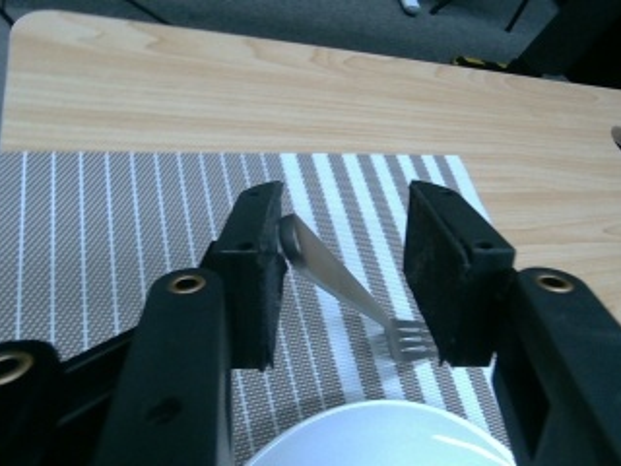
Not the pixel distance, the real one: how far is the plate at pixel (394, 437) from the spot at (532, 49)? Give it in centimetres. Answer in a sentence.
The distance from the plate at pixel (394, 437) to the spot at (532, 49) is 162.4 centimeters.
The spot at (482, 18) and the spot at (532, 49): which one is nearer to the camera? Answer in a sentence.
Of the two, the spot at (482, 18) and the spot at (532, 49), the one nearest the camera is the spot at (532, 49).
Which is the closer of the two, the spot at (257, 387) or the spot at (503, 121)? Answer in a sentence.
The spot at (257, 387) and the spot at (503, 121) differ in depth, and the closer of them is the spot at (257, 387).
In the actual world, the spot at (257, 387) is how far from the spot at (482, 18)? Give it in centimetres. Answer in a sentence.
distance from the spot at (257, 387) to the spot at (482, 18) is roughly 218.0 centimeters
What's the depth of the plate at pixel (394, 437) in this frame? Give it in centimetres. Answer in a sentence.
In this image, the depth of the plate at pixel (394, 437) is roughly 20.3 centimeters.
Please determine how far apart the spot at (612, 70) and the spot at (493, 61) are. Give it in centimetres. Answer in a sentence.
The distance of the spot at (612, 70) from the spot at (493, 61) is about 52.3 centimeters.
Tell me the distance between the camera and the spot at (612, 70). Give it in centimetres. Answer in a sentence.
In this image, the depth of the spot at (612, 70) is roughly 132.6 centimeters.
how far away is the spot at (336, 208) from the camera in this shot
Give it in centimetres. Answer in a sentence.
The estimated depth of the spot at (336, 208) from the camera is 26.8 centimeters.
